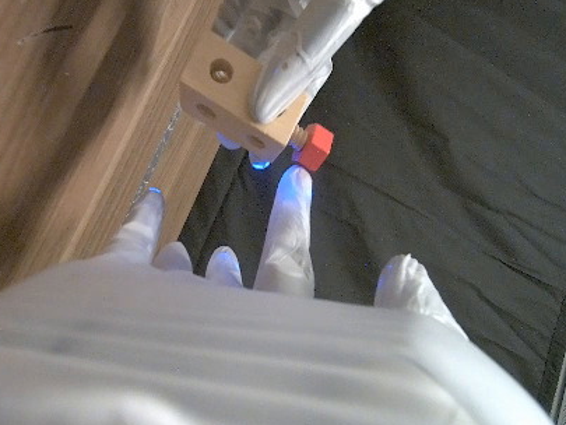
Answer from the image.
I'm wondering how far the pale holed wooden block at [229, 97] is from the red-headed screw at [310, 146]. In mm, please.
Roughly 43 millimetres.
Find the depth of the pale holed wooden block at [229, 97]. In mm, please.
About 147 millimetres.
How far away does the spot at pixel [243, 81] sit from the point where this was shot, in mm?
I'd say 151 millimetres.
